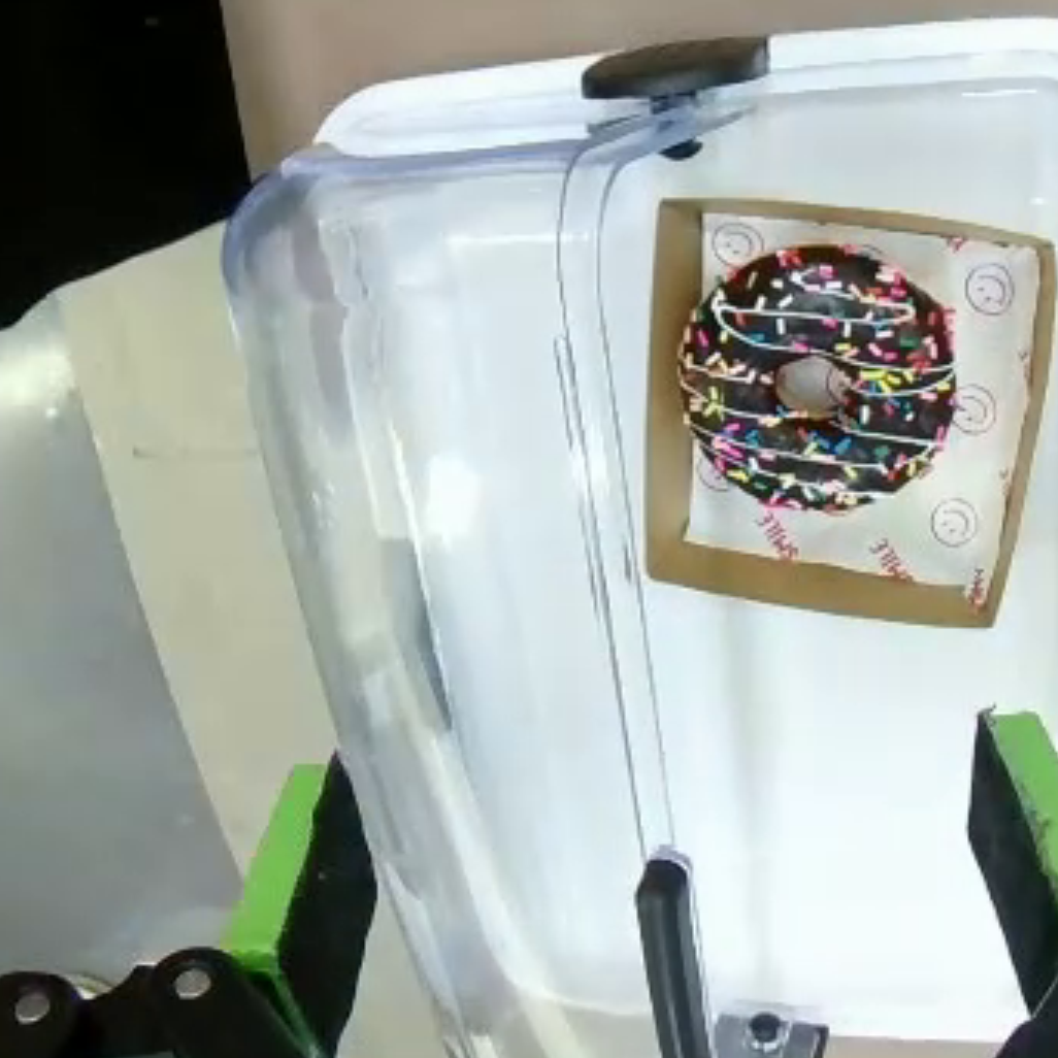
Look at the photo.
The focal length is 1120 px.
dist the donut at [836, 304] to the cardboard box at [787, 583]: 11 centimeters
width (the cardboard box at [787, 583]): 13 centimeters
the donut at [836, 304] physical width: 9 centimeters
